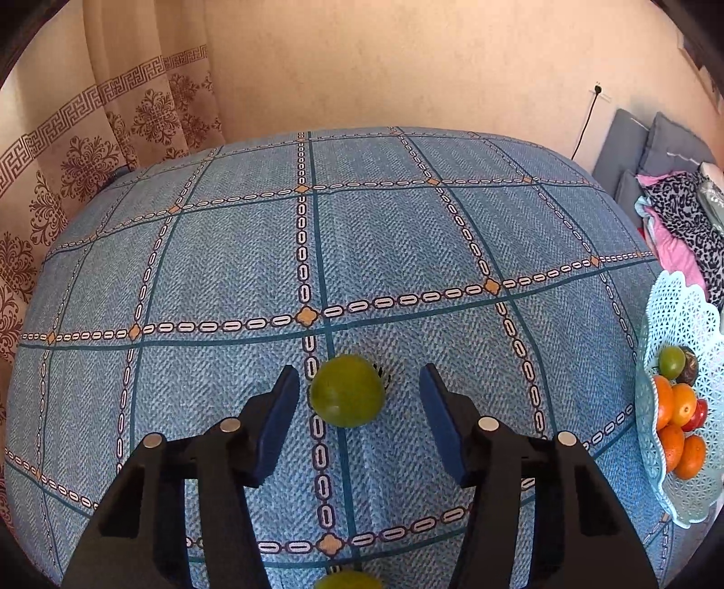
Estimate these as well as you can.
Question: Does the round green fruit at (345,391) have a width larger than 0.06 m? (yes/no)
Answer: no

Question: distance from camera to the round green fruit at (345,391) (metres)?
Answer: 0.116 m

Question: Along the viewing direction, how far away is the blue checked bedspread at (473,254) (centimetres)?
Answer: 19.5 cm

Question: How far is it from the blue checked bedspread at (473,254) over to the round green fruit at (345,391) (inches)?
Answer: 5.6 in

